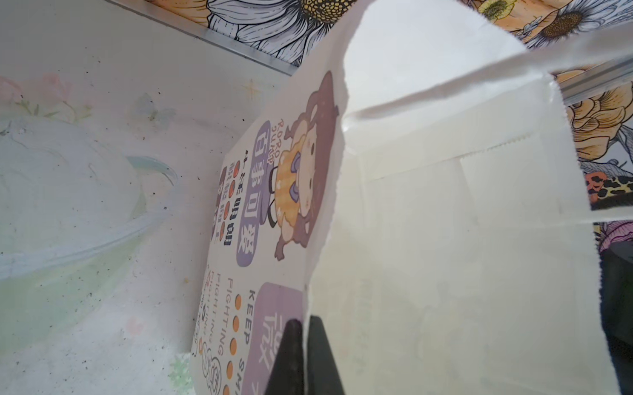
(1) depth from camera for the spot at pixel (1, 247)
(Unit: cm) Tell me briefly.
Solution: Roughly 23.7 cm.
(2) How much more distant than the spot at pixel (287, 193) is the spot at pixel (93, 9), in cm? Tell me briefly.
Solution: By about 20.0 cm.
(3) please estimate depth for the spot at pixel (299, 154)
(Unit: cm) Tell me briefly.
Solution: 11.9 cm.
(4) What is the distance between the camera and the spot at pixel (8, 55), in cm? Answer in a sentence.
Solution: I'd say 26.5 cm.
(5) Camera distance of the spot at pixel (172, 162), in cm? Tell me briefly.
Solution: 33.8 cm from the camera.
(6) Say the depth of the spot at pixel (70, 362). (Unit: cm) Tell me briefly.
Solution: About 25.0 cm from the camera.
